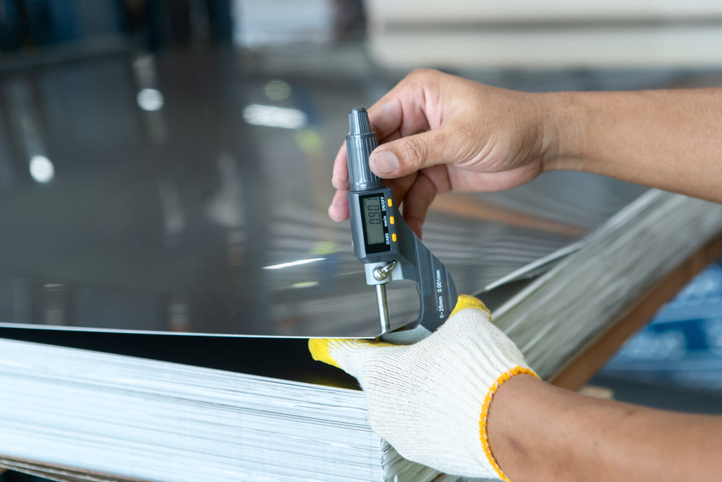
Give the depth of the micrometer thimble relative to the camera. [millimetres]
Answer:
About 663 millimeters.
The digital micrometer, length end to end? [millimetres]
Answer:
About 157 millimeters.
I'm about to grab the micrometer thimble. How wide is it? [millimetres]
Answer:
About 22 millimeters.
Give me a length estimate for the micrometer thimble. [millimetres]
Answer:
About 54 millimeters.
